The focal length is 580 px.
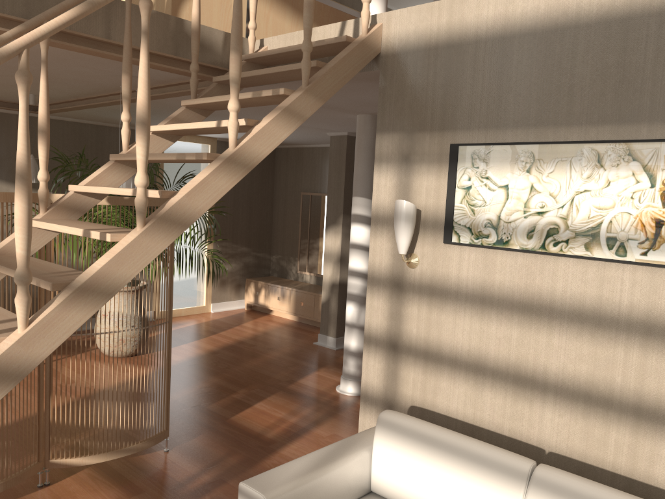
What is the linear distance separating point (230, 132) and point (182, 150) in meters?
5.28

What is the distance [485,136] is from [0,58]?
1.98m

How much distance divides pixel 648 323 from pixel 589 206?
0.52m

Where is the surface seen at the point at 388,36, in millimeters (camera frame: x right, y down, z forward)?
(299, -1132, 3065)

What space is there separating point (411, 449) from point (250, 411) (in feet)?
7.45

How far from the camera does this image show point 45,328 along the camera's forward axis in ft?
6.38

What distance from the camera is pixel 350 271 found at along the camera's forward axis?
196 inches

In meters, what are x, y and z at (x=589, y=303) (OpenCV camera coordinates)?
(1.08, 0.23, 2.41)

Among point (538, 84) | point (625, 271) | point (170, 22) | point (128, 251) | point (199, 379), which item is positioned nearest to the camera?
point (128, 251)

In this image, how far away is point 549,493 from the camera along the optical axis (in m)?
2.10

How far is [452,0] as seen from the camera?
280 cm

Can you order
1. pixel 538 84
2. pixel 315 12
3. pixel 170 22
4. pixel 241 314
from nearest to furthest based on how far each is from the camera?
pixel 538 84, pixel 170 22, pixel 315 12, pixel 241 314

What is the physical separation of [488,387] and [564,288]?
0.61m

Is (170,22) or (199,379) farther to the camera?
(199,379)

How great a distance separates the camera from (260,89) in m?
3.90

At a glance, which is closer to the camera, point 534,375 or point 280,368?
point 534,375

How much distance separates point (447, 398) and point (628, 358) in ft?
2.94

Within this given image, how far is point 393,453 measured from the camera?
2533mm

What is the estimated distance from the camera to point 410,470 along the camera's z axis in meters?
2.46

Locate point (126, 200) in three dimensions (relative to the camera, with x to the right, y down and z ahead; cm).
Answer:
(-117, -28, 328)

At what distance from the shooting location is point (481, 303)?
275 cm

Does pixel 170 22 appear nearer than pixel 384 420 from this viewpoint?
No

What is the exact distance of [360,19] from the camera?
319 cm
